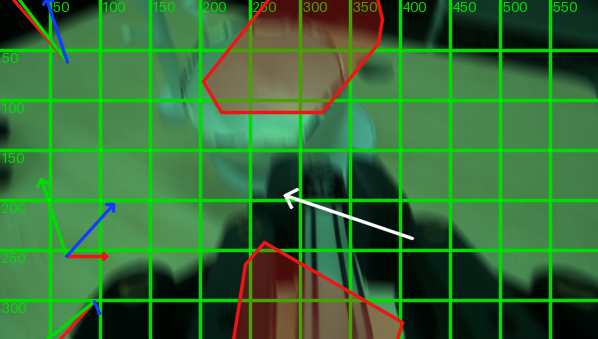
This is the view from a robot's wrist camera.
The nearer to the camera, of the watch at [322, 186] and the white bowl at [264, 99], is the watch.
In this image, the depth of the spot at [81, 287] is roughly 0.226 meters.
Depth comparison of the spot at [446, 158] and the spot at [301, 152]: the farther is the spot at [446, 158].
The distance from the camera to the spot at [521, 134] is 0.317 meters.
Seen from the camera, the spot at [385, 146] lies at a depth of 0.312 meters.
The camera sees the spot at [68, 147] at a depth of 0.330 meters.
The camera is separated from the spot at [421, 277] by 0.063 meters.
